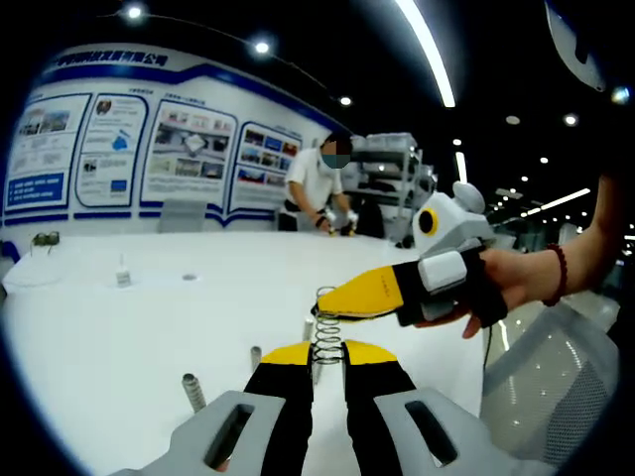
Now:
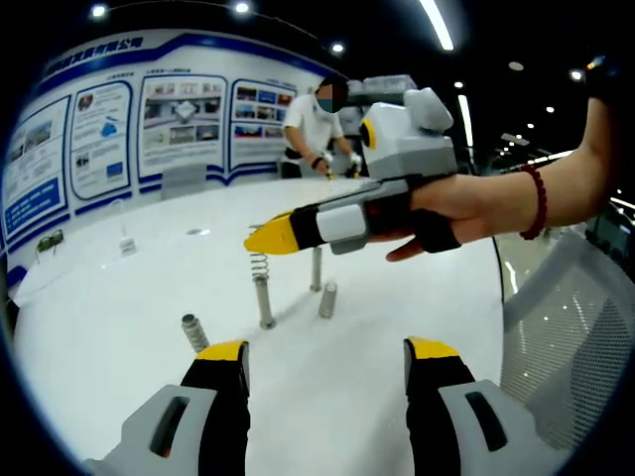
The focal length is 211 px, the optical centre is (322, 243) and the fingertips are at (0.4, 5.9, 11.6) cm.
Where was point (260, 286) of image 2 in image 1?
[255, 354]
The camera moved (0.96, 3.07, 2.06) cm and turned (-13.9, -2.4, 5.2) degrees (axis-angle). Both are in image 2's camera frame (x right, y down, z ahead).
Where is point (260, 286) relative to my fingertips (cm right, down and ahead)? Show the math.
Same point in image 1: (255, 354)
Lens distortion: too large to triangulate
Depth by eye ~ 18.3 cm
Right of the camera ~ -5.7 cm
Down from the camera ~ 3.9 cm
From the fingertips = (right, down, depth) - fingertips = (-5.7, 3.9, 18.3) - (0.4, 5.9, 11.6) = (-6.1, -2.0, 6.7) cm
Is that point where the fingertips would close? no
